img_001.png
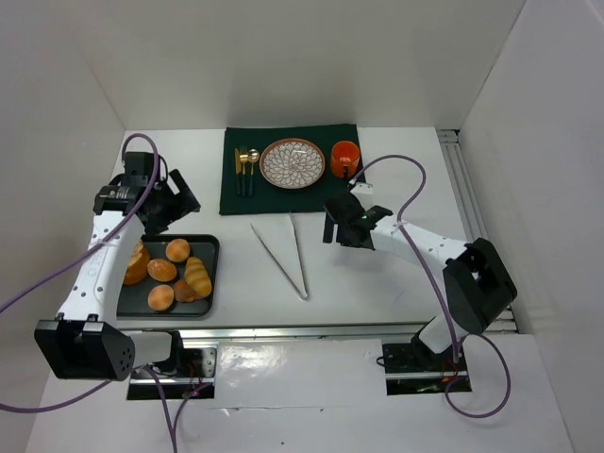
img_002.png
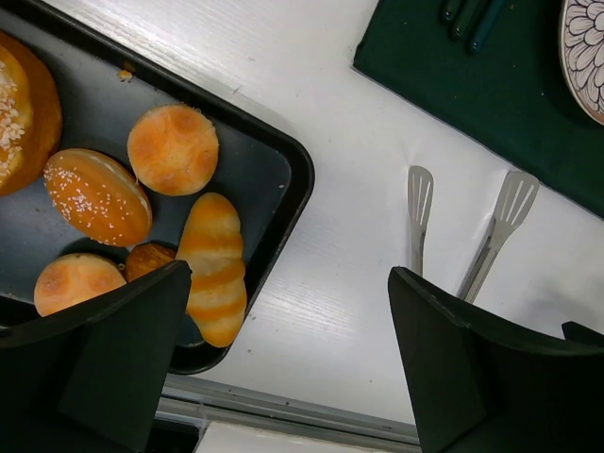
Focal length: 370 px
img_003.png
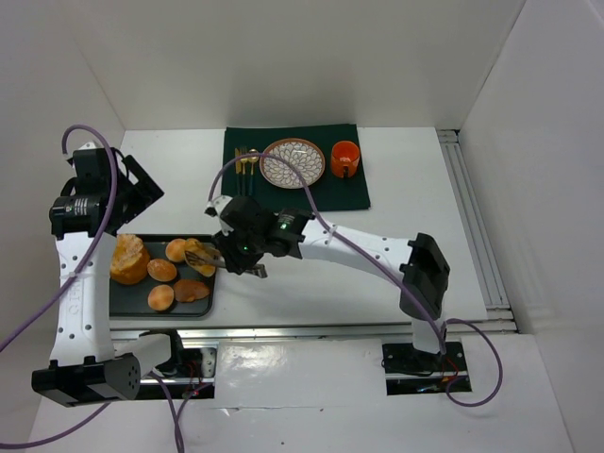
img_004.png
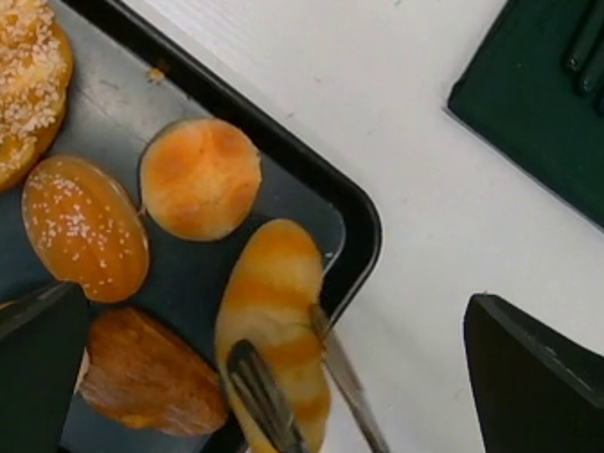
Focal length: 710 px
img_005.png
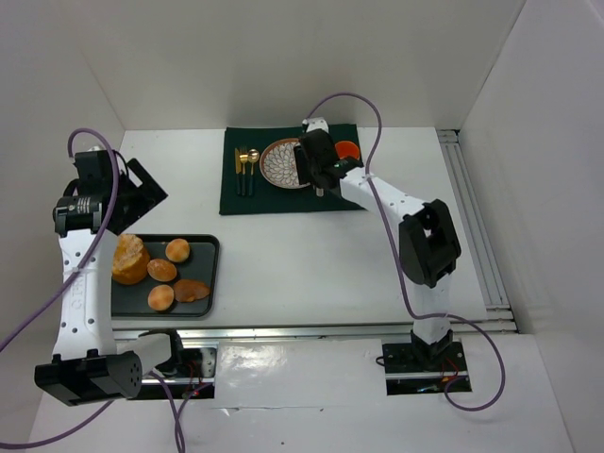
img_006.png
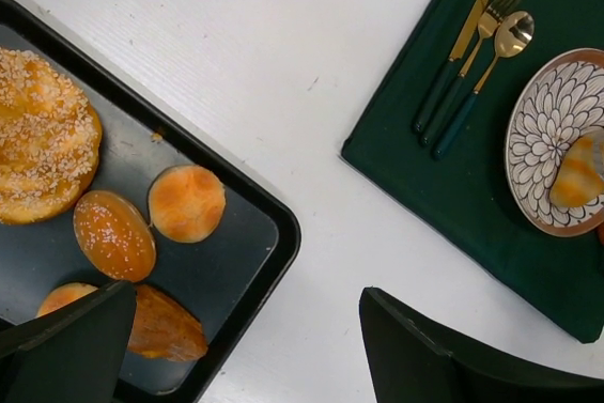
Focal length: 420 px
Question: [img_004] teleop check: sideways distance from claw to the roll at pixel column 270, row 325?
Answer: 9 millimeters left

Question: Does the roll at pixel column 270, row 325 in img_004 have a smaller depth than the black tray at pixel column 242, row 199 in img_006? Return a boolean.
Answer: true

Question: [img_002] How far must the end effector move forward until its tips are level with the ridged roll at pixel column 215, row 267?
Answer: 81 millimeters

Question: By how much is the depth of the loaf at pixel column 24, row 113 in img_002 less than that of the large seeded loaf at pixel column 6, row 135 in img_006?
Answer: 94 millimeters

